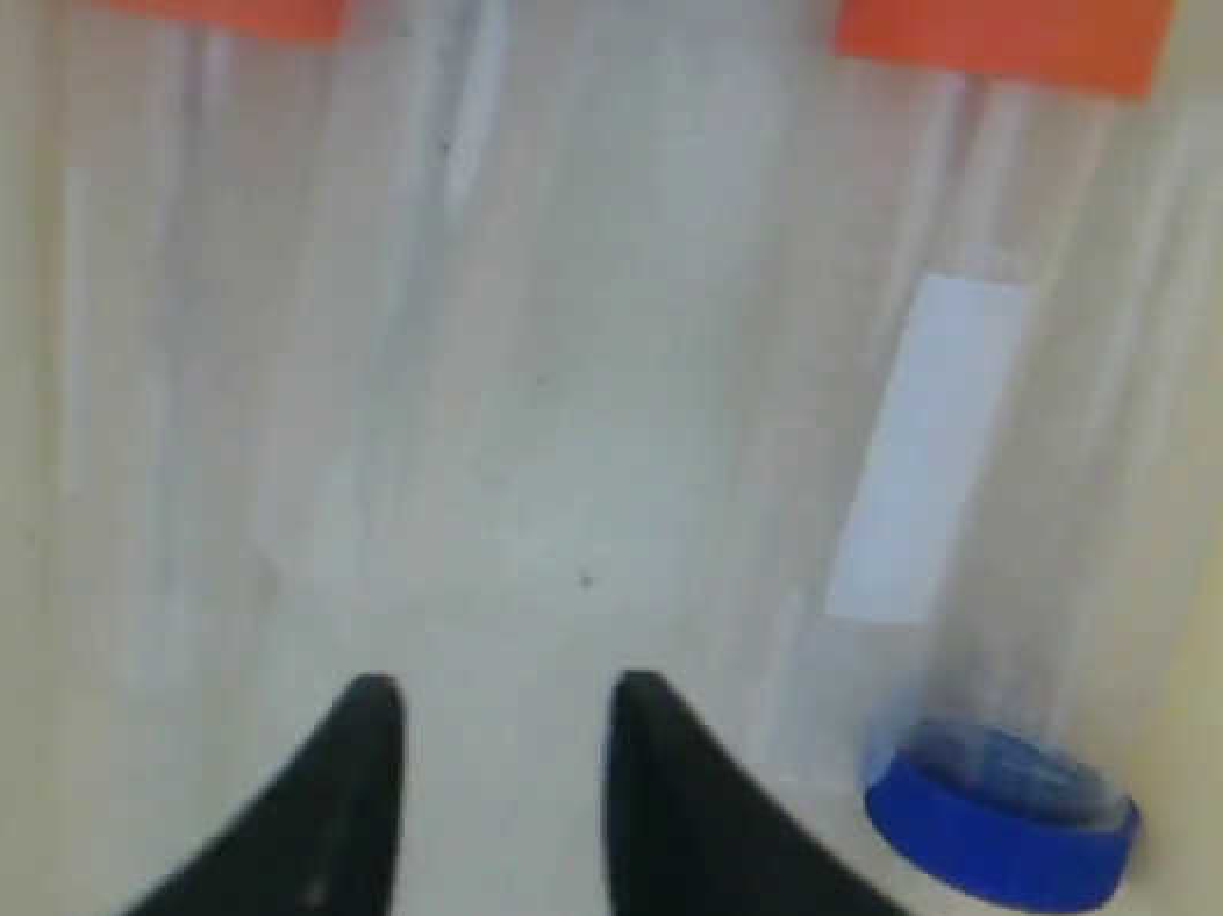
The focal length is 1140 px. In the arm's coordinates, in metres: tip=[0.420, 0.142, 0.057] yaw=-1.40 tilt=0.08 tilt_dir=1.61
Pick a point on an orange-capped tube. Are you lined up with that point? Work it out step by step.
Orange-capped tube: at (926, 442)
Where the gripper would land: (535, 554)
Error right in the picture ≈ 0.052 m
Error up in the picture ≈ 0.019 m
Picture right, in the arm's axes = (cos(yaw), sin(yaw)) = (cos(-1.40), sin(-1.40)) = (0.170, -0.985)
Picture up, in the arm's axes = (-sin(yaw), cos(yaw)) = (0.985, 0.170)
Move = error right × picture right + error up × picture up = 0.052 × (0.170, -0.985) + 0.019 × (0.985, 0.170) = (0.028, -0.048) m
New position = tip + move = (0.420, 0.142) + (0.028, -0.048) = (0.448, 0.094) m
Distance to move = √(0.028² + (-0.048)²) = 0.056 m
Lined up (within 0.02 m)? 0.056 ≥ 0.02, so no
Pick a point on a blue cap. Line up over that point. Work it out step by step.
Blue cap: at (1000, 824)
Where the gripper would land: (535, 554)
Error right in the picture ≈ 0.065 m
Error up in the picture ≈ -0.028 m
Picture right, in the arm's axes = (cos(yaw), sin(yaw)) = (cos(-1.40), sin(-1.40)) = (0.170, -0.985)
Picture up, in the arm's axes = (-sin(yaw), cos(yaw)) = (0.985, 0.170)
Move = error right × picture right + error up × picture up = 0.065 × (0.170, -0.985) + (-0.028) × (0.985, 0.170) = (-0.017, -0.069) m
New position = tip + move = (0.420, 0.142) + (-0.017, -0.069) = (0.403, 0.073) m
Distance to move = √((-0.017)² + (-0.069)²) = 0.071 m
Lined up to begin with (within 0.02 m)? 0.071 ≥ 0.02, so no
